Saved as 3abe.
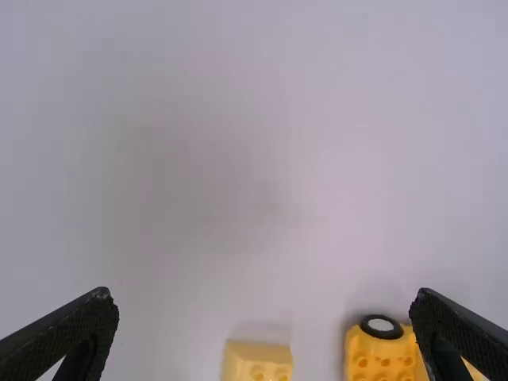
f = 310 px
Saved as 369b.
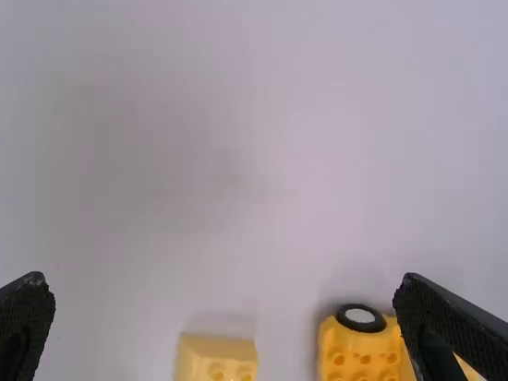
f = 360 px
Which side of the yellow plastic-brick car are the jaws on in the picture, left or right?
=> left
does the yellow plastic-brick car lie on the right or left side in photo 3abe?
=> right
